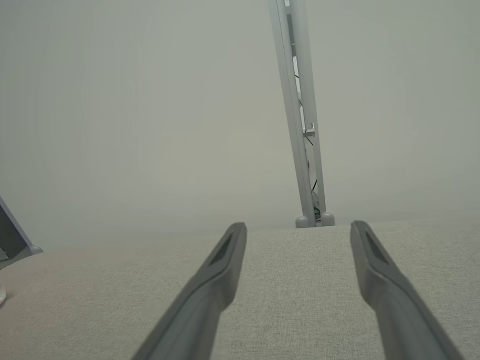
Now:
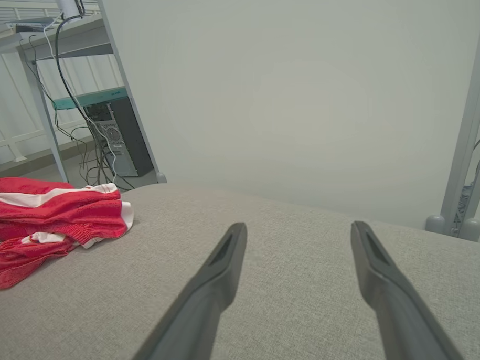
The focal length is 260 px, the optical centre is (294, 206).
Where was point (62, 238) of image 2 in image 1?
out of view
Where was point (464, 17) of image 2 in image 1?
[267, 71]
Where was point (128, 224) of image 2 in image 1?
[0, 297]
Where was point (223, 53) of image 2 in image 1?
[79, 117]
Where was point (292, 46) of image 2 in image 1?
[144, 104]
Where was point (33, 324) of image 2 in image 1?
out of view
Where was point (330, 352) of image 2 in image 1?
hidden
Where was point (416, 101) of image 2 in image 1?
[256, 133]
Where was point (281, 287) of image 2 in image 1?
[155, 297]
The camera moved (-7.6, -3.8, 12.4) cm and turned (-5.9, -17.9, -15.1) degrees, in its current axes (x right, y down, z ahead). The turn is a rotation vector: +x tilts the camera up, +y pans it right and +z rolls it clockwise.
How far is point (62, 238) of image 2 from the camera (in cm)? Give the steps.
In image 1: out of view, so can't triangulate
Depth ≈ 35.5 cm
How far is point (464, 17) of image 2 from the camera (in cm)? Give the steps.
In image 1: (267, 71)
Lens distortion: too large to triangulate
Depth ≈ 42.4 cm
